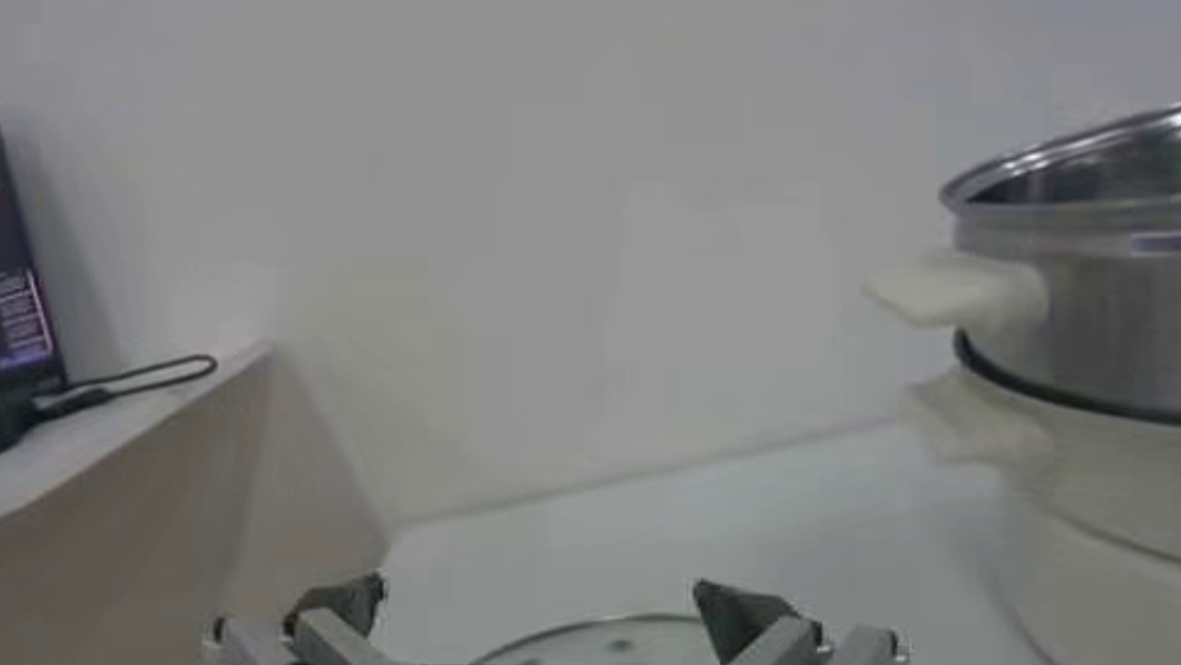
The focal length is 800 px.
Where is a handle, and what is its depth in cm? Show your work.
Position in the image: (951, 292)
Edges: (864, 285), (1048, 298)
Size in the image = √((1048 − 864)² + (298 − 285)²) = 184 px
True size ≈ 7.6 cm
Distance = focal length × true size ÷ size in the image = 800 × 7.6 ÷ 184 = 33.0 cm
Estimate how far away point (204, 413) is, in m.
0.746
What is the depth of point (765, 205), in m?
0.636
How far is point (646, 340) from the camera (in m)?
0.677
